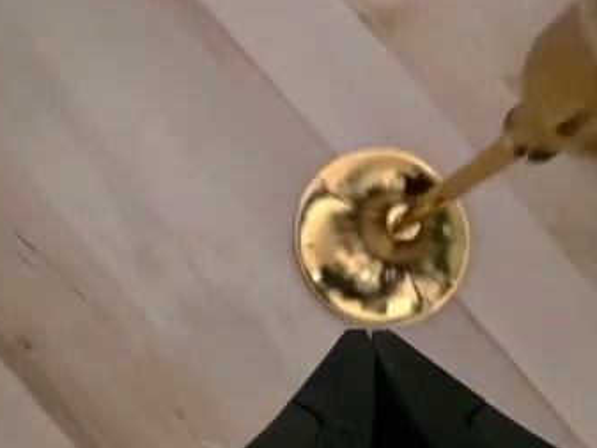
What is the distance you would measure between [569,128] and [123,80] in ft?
0.594

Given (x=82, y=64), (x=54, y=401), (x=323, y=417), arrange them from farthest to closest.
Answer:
(x=82, y=64)
(x=54, y=401)
(x=323, y=417)

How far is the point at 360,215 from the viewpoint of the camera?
21.3 cm

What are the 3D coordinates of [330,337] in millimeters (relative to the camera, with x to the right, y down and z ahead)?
(12, 42, 210)

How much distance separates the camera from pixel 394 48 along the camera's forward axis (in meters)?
0.238

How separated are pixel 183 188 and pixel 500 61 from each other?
0.142m

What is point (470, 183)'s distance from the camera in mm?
138

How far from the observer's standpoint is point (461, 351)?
0.214 meters

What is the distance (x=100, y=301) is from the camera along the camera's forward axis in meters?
0.205

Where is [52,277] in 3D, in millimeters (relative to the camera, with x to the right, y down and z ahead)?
(-87, 19, 205)

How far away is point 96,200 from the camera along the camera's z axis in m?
0.212

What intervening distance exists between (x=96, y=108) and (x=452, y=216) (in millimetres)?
140

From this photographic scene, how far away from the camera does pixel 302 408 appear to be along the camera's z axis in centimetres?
7.2

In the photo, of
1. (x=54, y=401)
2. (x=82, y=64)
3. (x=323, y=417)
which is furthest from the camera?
(x=82, y=64)

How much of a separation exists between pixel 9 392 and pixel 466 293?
0.168m

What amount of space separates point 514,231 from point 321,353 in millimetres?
92

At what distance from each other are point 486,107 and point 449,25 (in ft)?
0.125

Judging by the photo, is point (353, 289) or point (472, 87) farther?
point (472, 87)

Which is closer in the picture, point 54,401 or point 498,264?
point 54,401

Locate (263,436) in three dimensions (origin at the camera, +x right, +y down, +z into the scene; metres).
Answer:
(-0.004, 0.025, 0.066)

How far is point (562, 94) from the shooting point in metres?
0.076

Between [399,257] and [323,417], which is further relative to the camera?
[399,257]

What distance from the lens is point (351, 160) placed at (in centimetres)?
22.1
